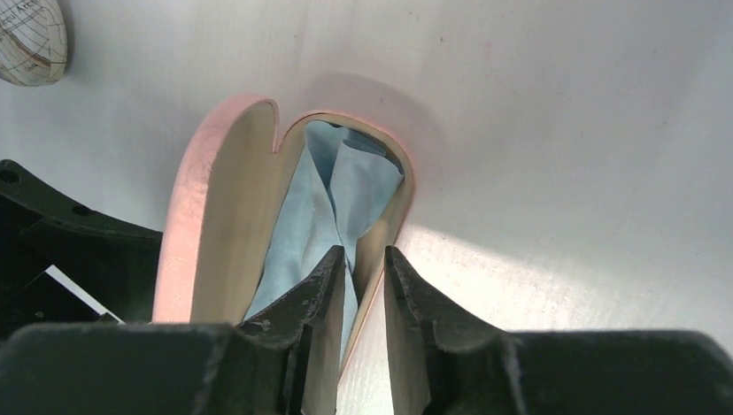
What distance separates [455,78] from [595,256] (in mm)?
87

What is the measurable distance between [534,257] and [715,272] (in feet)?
0.191

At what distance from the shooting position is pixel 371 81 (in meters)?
0.159

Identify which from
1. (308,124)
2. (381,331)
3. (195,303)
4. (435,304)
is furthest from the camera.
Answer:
(381,331)

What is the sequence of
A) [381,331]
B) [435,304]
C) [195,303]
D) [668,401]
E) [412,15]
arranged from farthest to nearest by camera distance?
[381,331] > [412,15] > [195,303] > [435,304] > [668,401]

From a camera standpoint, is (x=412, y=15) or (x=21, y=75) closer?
(x=412, y=15)

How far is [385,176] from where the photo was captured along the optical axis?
164 mm

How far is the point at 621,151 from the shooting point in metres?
0.132

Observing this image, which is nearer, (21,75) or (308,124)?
(308,124)

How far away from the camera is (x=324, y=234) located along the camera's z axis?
0.179 m

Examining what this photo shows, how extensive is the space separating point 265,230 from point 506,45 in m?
0.126

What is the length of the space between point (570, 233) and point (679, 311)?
4.7 centimetres

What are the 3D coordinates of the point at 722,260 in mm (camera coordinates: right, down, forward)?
(122, 18, 128)

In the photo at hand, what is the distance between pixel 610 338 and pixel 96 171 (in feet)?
0.951

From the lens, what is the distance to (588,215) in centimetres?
14.1

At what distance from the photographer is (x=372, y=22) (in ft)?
0.502

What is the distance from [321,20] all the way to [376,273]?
115 mm

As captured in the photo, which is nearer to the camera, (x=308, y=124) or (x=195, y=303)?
(x=195, y=303)

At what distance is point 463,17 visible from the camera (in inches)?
5.49

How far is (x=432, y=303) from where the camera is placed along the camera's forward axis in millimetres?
89

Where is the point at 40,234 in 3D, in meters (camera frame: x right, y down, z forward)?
(-0.150, 0.012, 0.174)

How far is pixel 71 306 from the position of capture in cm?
18.8

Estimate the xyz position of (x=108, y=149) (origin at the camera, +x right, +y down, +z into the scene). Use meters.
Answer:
(-0.160, -0.036, 0.234)
